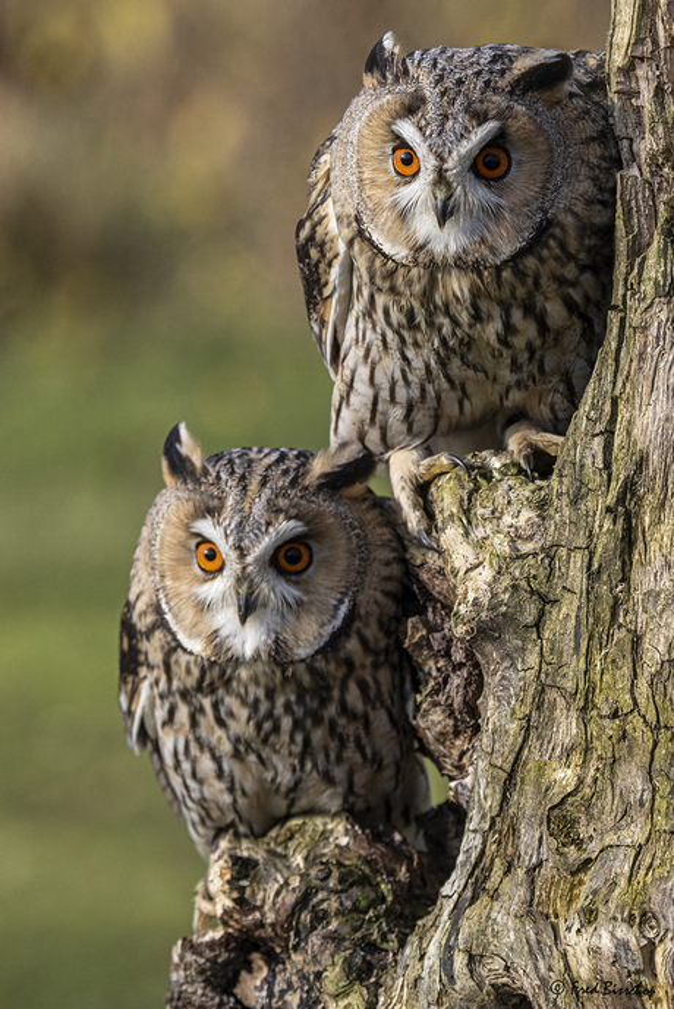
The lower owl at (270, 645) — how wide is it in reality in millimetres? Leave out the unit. 114
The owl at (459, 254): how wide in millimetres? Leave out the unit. 117
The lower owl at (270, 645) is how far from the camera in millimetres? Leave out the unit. 664
